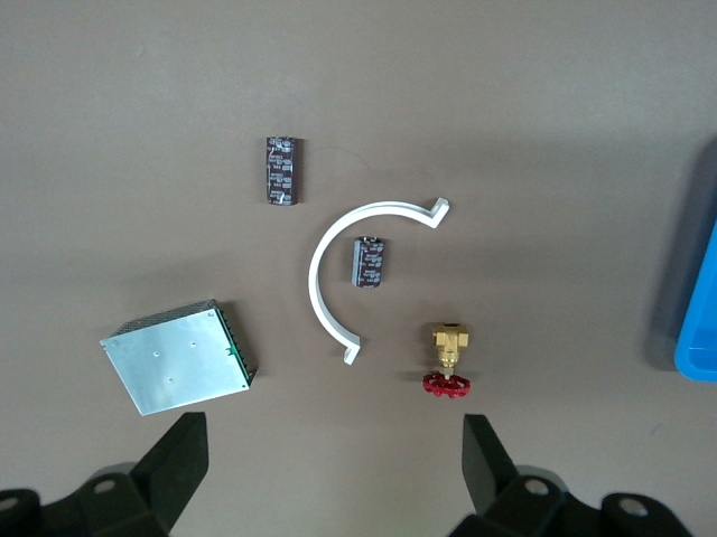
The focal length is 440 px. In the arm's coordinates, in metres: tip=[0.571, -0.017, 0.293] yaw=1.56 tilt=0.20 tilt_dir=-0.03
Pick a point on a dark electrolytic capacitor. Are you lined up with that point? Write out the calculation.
Dark electrolytic capacitor: at (366, 246)
Going straight down, the gripper lands at: (352, 253)
Gap right in the picture ≈ 0.015 m
Gap up in the picture ≈ 0.009 m
Picture right, in the arm's axes = (cos(yaw), sin(yaw)) = (cos(1.56), sin(1.56)) = (0.011, 1.000)
Picture up, in the arm's axes = (-sin(yaw), cos(yaw)) = (-1.000, 0.011)
Move = gap right * picture right + gap up * picture up = 0.015 * (0.011, 1.000) + 0.009 * (-1.000, 0.011) = (-0.009, 0.015) m
New position = tip + move = (0.571, -0.017) + (-0.009, 0.015) = (0.562, -0.002) m
Length of the move = sqrt((-0.009)^2 + 0.015^2) = 0.017 m
Lined up (within 0.02 m)? 0.017 < 0.02, so yes
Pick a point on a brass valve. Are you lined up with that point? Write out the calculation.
Brass valve: at (449, 336)
Going straight down, the gripper lands at: (352, 253)
Gap right in the picture ≈ 0.101 m
Gap up in the picture ≈ -0.091 m
Picture right, in the arm's axes = (cos(yaw), sin(yaw)) = (cos(1.56), sin(1.56)) = (0.011, 1.000)
Picture up, in the arm's axes = (-sin(yaw), cos(yaw)) = (-1.000, 0.011)
Move = gap right * picture right + gap up * picture up = 0.101 * (0.011, 1.000) + (-0.091) * (-1.000, 0.011) = (0.092, 0.100) m
New position = tip + move = (0.571, -0.017) + (0.092, 0.100) = (0.663, 0.083) m
Length of the move = sqrt(0.092^2 + 0.100^2) = 0.136 m
Lined up (within 0.02 m)? 0.136 >= 0.02, so no
